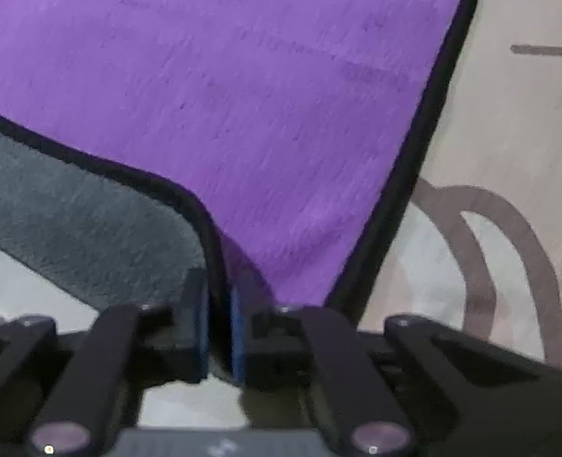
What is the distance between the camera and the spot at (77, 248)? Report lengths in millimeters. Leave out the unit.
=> 187
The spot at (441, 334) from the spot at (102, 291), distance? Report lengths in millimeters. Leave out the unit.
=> 122
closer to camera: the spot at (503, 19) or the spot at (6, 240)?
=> spot at (6, 240)
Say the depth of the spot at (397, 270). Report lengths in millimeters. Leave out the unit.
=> 193
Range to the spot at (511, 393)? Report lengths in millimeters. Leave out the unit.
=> 68
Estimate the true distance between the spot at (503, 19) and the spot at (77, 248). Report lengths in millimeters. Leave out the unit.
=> 234
